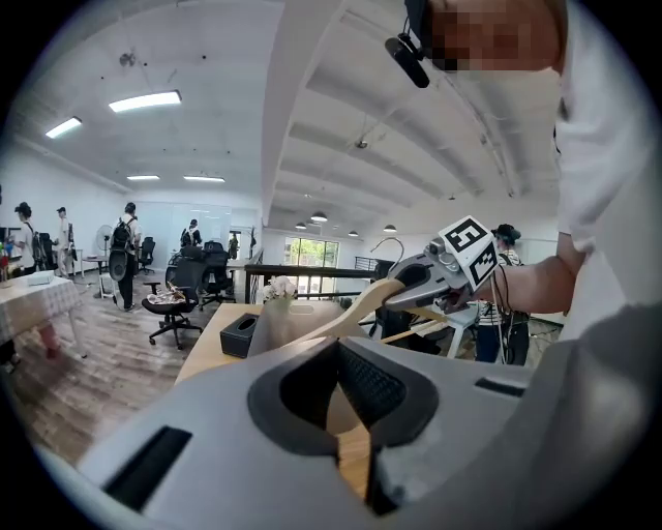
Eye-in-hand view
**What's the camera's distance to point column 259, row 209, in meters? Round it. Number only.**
4.8

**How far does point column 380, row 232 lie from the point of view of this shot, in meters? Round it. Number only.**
6.1

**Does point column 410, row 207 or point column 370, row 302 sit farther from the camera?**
point column 410, row 207

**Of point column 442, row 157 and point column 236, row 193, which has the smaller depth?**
point column 442, row 157

